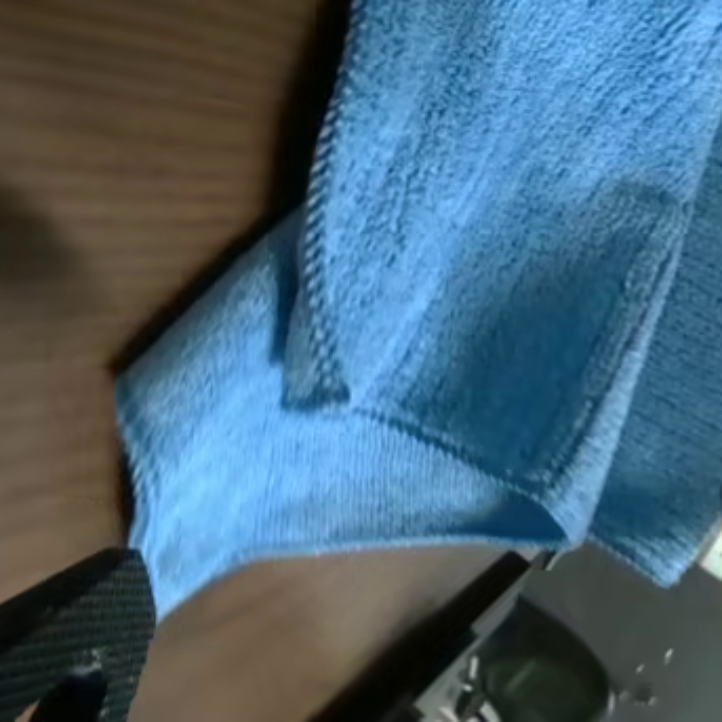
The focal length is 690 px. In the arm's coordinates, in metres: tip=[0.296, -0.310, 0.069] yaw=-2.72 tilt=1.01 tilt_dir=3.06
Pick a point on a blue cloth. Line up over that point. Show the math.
Blue cloth: pixel (453, 373)
Spot straight below the gripper: (100, 327)
Gap right in the picture ≈ 0.067 m
Gap up in the picture ≈ -0.059 m
Picture right, in the arm's axes = (cos(yaw), sin(yaw)) = (cos(-2.72), sin(-2.72)) = (-0.912, -0.409)
Picture up, in the arm's axes = (-sin(yaw), cos(yaw)) = (0.409, -0.912)
Move = gap right * picture right + gap up * picture up = 0.067 * (-0.912, -0.409) + (-0.059) * (0.409, -0.912) = (-0.085, 0.026) m
New position = tip + move = (0.296, -0.310) + (-0.085, 0.026) = (0.211, -0.284) m
Distance to move = sqrt((-0.085)^2 + 0.026^2) = 0.089 m
Already lined up (within 0.02 m)? 0.089 >= 0.02, so no
